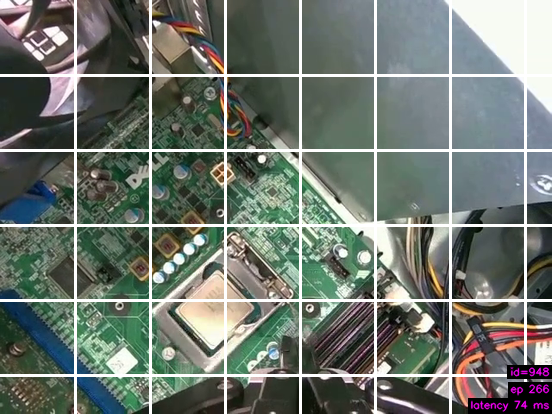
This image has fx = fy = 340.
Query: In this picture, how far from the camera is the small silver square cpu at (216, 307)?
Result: 187 millimeters.
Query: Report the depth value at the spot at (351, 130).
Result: 134 millimeters.
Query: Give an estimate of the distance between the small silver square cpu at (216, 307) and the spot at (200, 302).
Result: 9 millimeters.
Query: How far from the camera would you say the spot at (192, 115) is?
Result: 200 millimeters.
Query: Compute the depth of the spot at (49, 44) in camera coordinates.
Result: 138 millimeters.
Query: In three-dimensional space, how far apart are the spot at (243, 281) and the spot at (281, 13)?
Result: 133 millimeters.
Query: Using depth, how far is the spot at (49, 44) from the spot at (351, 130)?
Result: 128 millimeters.
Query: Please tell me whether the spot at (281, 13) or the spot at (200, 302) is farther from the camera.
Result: The spot at (200, 302).
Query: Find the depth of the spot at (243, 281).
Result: 192 millimeters.
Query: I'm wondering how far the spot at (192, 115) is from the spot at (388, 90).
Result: 133 millimeters.
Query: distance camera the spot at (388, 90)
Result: 97 millimeters.
